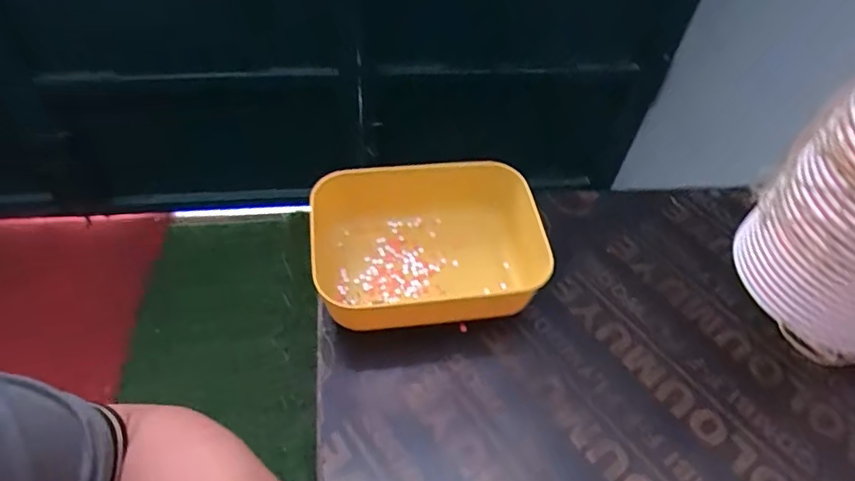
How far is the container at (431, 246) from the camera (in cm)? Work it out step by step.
Edges: (309, 244), (550, 244)
True size ≈ 21.2 cm
Size in the image = 550 − 309 = 241 px
Focal length ≈ 550 px
Distance from the camera = focal length × true size / size in the image = 550 × 21.2 / 241 = 48.4 cm
